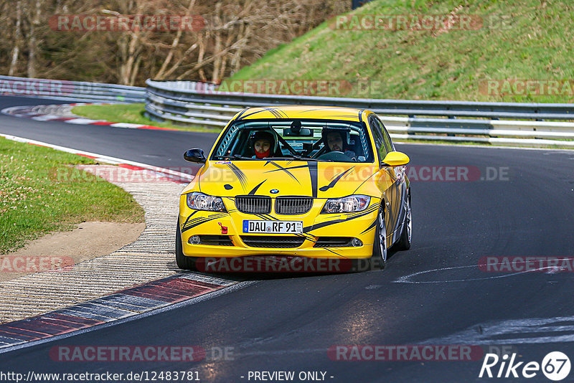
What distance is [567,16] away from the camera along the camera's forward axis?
61.7 metres

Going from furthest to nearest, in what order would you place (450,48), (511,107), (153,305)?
(450,48)
(511,107)
(153,305)

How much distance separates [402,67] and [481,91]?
786 centimetres

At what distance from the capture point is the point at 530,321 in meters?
12.8

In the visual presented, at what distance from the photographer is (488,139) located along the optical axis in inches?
1734

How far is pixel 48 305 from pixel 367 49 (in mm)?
55141

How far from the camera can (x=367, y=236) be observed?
52.3 feet

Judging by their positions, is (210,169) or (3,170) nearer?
(210,169)

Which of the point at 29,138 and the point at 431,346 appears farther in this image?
the point at 29,138

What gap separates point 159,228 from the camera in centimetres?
2167

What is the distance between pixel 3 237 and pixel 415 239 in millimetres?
4928

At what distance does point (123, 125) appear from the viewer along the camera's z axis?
5187 cm

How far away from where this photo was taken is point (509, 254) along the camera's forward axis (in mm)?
18062

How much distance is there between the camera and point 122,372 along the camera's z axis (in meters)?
10.9

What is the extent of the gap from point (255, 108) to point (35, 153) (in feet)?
53.2

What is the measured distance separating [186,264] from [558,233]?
5.73 m

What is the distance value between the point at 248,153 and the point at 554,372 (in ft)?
28.4

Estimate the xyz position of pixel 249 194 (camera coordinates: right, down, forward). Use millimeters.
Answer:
(-356, 24, 16047)

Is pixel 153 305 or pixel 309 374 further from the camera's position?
pixel 153 305

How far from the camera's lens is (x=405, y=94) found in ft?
196

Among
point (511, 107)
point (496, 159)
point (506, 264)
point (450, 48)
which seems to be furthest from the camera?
point (450, 48)

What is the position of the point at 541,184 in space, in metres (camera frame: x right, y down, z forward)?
(4.36, -0.12, 29.09)

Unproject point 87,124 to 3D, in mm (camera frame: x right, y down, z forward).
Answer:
(-6041, -2028, 51344)
